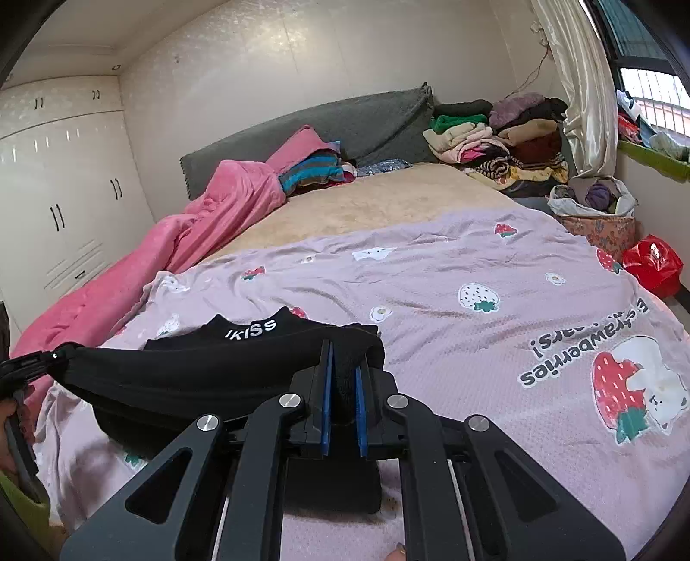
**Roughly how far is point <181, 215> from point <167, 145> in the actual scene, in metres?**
approx 1.761 metres

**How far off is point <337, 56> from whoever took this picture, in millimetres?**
Approximately 1594 millimetres.

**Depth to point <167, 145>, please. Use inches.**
About 77.7 inches.

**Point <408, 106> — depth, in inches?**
Maybe 63.9 inches.

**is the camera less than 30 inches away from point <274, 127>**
Nope

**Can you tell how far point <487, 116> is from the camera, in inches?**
Somewhere near 48.5 inches.

